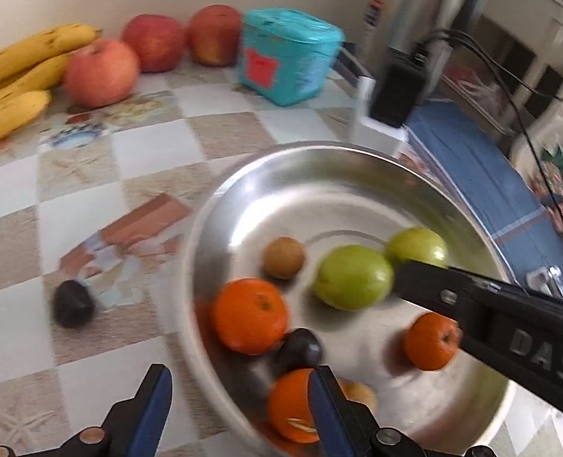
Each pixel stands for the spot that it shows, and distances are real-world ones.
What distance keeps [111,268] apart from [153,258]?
2.7 centimetres

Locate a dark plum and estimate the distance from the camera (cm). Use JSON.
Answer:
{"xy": [299, 350], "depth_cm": 15.8}

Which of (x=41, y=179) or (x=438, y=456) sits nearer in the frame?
(x=438, y=456)

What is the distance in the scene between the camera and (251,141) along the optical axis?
27.9 centimetres

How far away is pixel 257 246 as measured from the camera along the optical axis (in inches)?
8.41

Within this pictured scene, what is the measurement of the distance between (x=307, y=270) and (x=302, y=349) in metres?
0.065

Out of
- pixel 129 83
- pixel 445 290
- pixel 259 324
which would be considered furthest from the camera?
pixel 129 83

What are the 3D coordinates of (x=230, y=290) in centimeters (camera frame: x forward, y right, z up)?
(16.3, -2.5, -3.1)

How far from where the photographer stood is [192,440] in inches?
5.46

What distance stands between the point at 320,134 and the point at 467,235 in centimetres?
16.0

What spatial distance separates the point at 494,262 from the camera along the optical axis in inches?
8.69

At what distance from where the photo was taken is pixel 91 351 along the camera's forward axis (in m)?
0.153

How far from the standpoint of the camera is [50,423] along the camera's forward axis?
0.402 feet

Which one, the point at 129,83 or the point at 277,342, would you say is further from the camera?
the point at 129,83

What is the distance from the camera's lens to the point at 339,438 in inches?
2.96

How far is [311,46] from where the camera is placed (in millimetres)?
274

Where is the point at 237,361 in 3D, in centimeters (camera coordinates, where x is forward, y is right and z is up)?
(16.0, -2.2, -6.8)

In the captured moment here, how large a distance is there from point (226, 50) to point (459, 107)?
37.3 centimetres

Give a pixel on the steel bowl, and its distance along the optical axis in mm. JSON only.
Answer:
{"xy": [376, 200], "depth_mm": 261}

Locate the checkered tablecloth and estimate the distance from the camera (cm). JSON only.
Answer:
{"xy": [12, 237], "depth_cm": 17.8}
